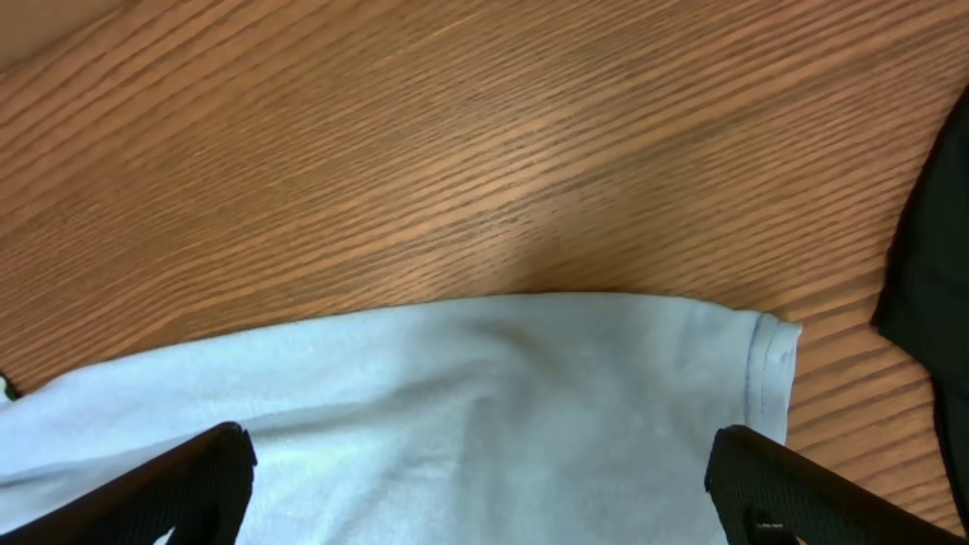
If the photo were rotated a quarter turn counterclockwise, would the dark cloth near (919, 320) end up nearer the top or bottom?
top

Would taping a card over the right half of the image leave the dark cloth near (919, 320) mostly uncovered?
no

